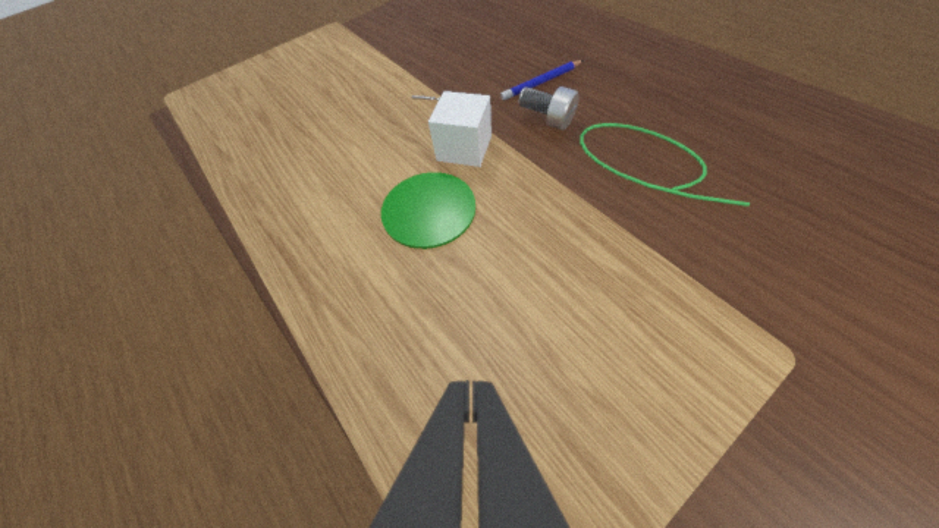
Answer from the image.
[request] The surface at (492, 345) — depth, in cm? A rough figure will do.
[reply] 25
[request] L/R offset to the cube from the tips, in cm? A rough figure will do. Use signs: + is right.
[reply] -1
[request] Give the distance from the end effector fingertips to the coaster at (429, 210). Use cm. A rough figure will do.
[reply] 22
[request] left or right of the gripper, the pen?
[reply] right
[request] From the tips of the fingers, how far forward along the approach axis is the pen, in cm? A rough figure will do.
[reply] 34
[request] Is the gripper lined up with the surface at (492, 345) to within 4 centimetres? (yes/no)
[reply] no
[request] For alignment with the bolt, how should the TCP move sideways and vertically in the tool frame, in cm? A rough figure will do. Count right and down as positive.
[reply] [+8, -13]
[request] does the gripper need to shift left to line up with the surface at (351, 101)
(yes/no)
[reply] yes
